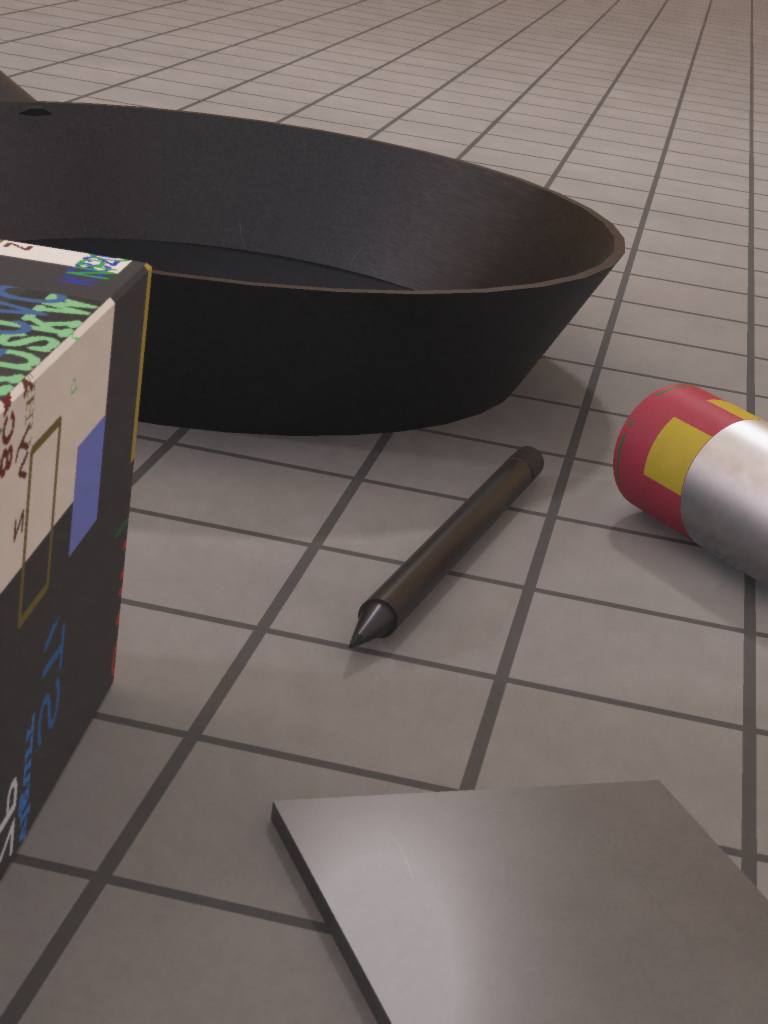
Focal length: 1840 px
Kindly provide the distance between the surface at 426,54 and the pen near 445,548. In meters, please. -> Estimated: 0.955 metres.
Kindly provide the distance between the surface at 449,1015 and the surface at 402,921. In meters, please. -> Estimated: 0.022 metres.
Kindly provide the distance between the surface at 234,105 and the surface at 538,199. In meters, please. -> Estimated: 0.400 metres.
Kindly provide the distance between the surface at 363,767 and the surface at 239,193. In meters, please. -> Estimated: 0.370 metres.
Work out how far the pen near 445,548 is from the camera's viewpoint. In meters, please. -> About 0.395 metres.
